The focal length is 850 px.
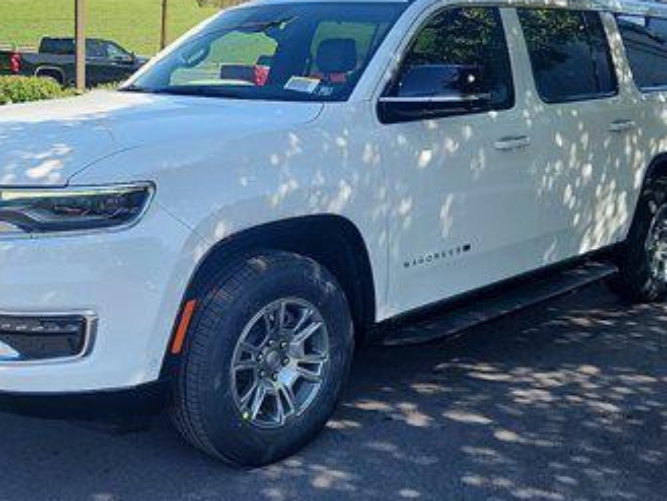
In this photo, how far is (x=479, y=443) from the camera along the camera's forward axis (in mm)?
4040

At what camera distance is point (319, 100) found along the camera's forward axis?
12.6 feet

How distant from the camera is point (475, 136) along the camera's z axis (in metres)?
4.23

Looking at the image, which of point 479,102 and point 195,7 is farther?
point 195,7

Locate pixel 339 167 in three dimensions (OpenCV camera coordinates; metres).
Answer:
(0.03, -0.36, 3.63)

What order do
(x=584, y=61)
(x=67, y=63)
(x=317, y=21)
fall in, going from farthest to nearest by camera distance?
(x=67, y=63)
(x=584, y=61)
(x=317, y=21)

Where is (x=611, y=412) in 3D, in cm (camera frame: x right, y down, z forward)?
(143, 83, 446)

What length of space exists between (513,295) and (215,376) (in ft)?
6.71

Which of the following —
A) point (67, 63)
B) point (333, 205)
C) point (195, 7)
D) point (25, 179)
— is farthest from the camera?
point (195, 7)

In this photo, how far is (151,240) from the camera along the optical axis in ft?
10.1

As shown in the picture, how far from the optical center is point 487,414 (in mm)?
4361

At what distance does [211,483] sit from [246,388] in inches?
16.1

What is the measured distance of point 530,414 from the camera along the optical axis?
4.38 metres

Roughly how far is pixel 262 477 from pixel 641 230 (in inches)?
138

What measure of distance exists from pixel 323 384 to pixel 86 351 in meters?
1.17

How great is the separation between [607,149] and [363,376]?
205 cm

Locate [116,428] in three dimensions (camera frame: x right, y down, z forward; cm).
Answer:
(-101, 83, 398)

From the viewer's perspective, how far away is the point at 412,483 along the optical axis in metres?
3.65

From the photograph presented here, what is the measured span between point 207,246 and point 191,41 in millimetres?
2079

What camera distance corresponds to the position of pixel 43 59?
25997 mm

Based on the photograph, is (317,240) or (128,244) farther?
(317,240)

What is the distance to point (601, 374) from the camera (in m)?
4.98

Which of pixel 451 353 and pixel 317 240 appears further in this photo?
pixel 451 353
